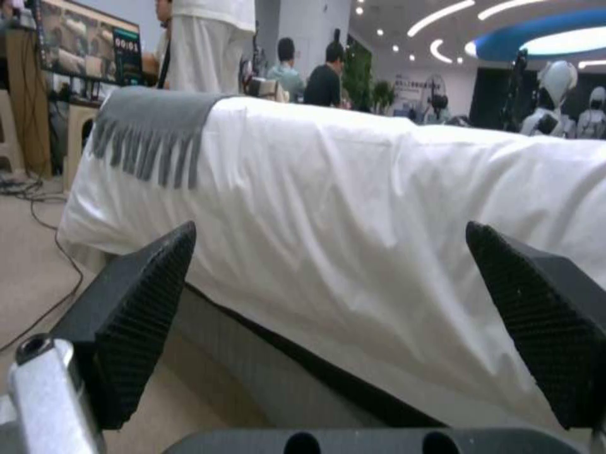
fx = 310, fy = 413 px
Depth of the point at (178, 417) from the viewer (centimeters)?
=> About 72.3 cm
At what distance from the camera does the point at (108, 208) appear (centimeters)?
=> About 82.0 cm
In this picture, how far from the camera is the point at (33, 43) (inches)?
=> About 76.5 in
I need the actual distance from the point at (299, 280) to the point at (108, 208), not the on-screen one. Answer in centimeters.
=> About 61.8 cm
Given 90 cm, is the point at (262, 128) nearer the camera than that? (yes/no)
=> Yes
